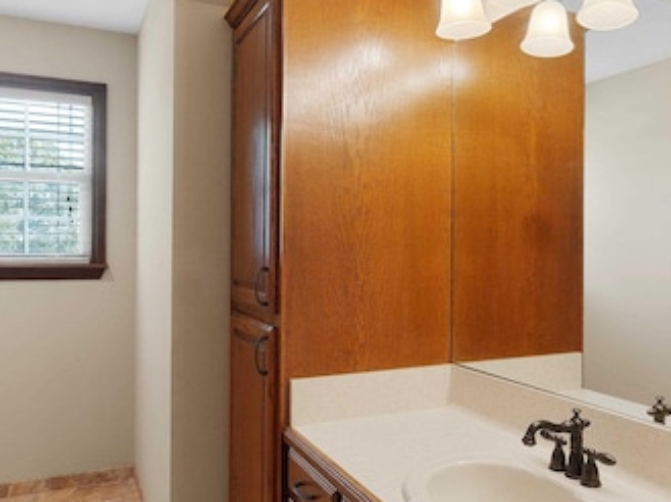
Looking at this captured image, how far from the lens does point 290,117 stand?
1.78m

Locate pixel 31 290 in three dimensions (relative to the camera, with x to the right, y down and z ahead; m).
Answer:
(-1.58, 0.21, 3.50)

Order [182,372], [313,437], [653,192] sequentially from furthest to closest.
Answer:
[182,372] > [313,437] > [653,192]

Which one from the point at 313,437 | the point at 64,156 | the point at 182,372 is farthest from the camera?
the point at 64,156

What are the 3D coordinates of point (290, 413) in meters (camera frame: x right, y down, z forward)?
(-0.12, 0.47, 1.80)

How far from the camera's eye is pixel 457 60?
195 cm

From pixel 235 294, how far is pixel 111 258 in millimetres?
1583

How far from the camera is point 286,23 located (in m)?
1.77

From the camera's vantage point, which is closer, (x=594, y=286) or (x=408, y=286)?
(x=594, y=286)

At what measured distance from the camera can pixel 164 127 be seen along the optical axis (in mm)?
2539

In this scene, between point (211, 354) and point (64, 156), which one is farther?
point (64, 156)

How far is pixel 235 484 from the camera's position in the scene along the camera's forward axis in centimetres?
227

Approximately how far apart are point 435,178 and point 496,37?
1.59 feet

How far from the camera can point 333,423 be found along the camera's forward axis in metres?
1.80

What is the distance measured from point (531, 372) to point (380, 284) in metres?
0.53

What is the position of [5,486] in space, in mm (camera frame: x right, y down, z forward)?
(-1693, 1233, 3483)

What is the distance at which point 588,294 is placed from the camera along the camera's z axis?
1.49 meters

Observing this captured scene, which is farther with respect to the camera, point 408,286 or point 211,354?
point 211,354

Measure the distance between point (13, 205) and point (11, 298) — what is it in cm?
50

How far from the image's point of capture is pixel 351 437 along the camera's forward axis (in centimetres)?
165

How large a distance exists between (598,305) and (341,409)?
2.69ft

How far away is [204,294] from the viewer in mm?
2391

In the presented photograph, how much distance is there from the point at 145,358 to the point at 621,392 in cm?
234
